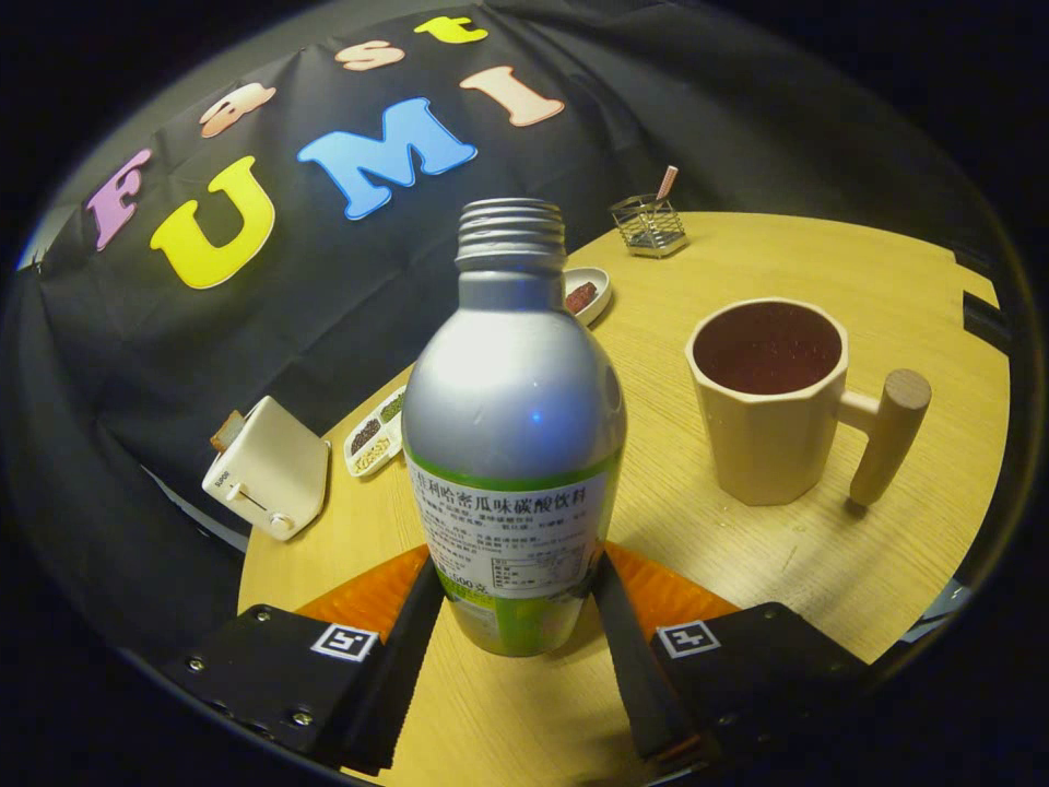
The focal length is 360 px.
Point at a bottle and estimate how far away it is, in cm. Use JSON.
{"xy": [514, 438], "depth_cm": 7.6}
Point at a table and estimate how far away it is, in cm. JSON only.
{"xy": [793, 568], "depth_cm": 14.0}
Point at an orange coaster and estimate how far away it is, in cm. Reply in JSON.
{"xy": [366, 596], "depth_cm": 9.5}
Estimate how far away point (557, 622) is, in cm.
11.6
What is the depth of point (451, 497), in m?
0.085
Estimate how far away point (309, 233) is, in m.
0.560
